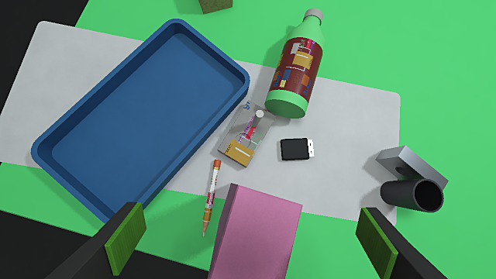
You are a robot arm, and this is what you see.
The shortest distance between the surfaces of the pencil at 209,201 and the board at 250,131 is 0.010 m.
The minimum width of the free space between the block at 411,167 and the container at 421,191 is 0.005 m.
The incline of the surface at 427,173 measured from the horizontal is 1°.
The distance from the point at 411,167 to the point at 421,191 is 0.042 m.
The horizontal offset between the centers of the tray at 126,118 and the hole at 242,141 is 0.137 m.
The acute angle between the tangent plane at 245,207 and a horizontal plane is 0°.
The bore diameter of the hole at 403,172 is 0.023 m.
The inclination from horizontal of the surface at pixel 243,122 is 0°.
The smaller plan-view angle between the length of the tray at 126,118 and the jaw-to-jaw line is 52°.
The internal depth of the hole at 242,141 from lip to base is 0.003 m.
